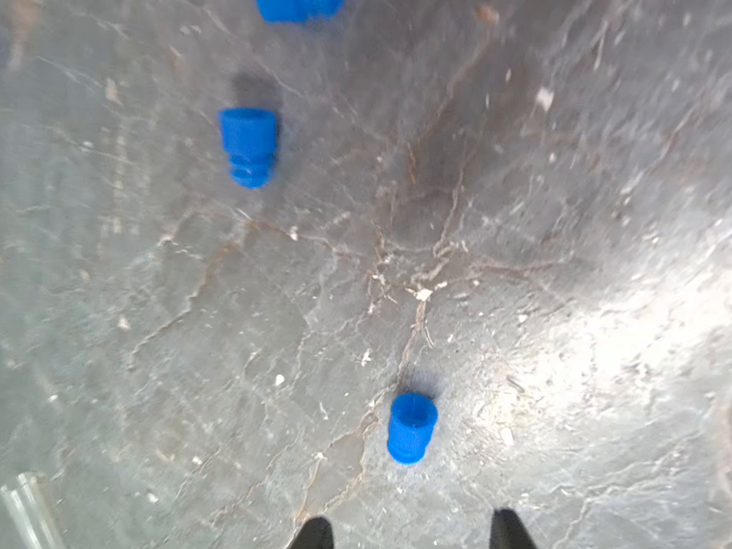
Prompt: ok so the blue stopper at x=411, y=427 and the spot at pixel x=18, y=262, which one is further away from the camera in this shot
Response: spot at pixel x=18, y=262

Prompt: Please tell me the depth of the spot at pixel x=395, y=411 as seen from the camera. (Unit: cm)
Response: 15.9

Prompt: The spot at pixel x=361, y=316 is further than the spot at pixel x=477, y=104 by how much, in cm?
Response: 3.6

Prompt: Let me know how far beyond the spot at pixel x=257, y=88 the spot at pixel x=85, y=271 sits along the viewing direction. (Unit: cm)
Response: 5.8

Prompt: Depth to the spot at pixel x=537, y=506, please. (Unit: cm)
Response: 15.8

